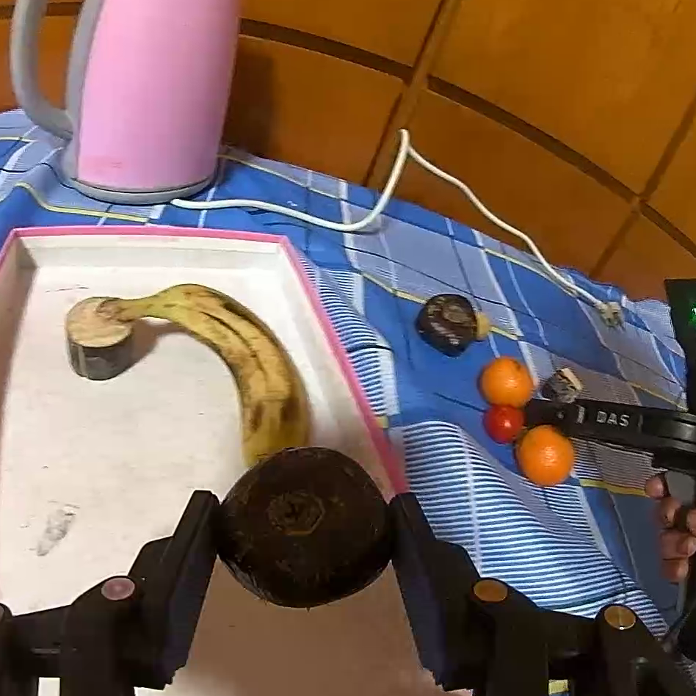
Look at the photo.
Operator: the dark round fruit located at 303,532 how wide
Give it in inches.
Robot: 1.6
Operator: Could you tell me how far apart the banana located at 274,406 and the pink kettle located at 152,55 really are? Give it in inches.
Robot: 10.5
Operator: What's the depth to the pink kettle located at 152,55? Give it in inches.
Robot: 9.7
